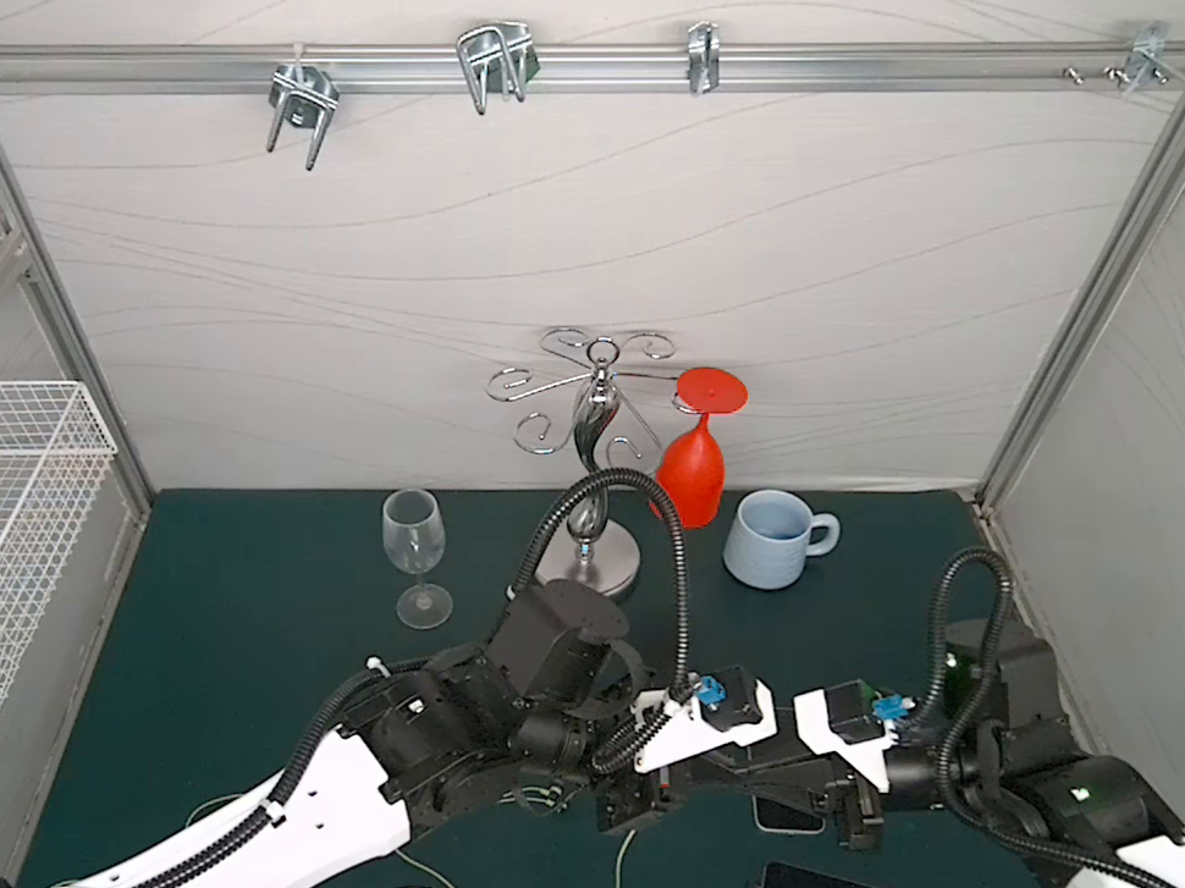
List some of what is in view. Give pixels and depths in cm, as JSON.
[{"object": "clear wine glass", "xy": [412, 522], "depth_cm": 99.0}, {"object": "metal hook small", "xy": [703, 67], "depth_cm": 79.5}, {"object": "metal hook wire loop", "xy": [492, 60], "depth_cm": 78.7}, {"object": "metal hook", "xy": [304, 95], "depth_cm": 81.7}, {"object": "metal hook", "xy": [1148, 53], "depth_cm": 78.0}]
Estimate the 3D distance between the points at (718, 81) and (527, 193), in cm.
22.4
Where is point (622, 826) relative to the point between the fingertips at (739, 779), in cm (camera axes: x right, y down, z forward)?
-9.0, 1.7, -5.9
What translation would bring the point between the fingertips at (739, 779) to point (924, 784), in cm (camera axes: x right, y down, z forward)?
11.6, -0.5, -3.9
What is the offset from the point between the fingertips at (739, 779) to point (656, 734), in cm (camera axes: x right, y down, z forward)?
-7.5, -5.2, -11.1
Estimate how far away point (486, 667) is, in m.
0.534
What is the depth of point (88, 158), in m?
0.912
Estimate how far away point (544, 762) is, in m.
0.557
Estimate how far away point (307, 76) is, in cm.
79.4
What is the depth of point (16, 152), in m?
0.905
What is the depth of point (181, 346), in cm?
107.7
